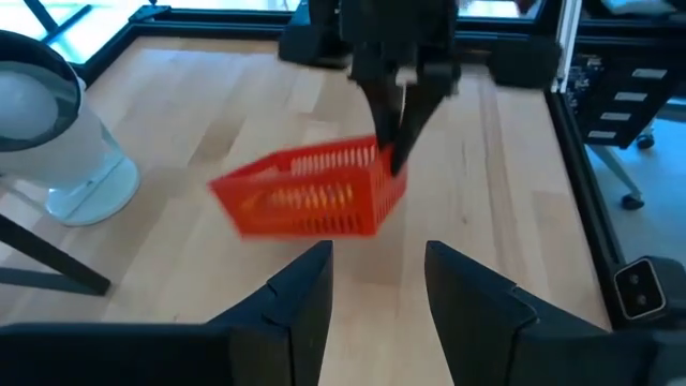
Prompt: What is the real-world size of the red basket at its longest in cm? Format: JSON
Response: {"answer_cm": 15.1}

Prompt: What's the distance from my viewpoint to the red basket in cm? Format: JSON
Response: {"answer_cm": 24.5}

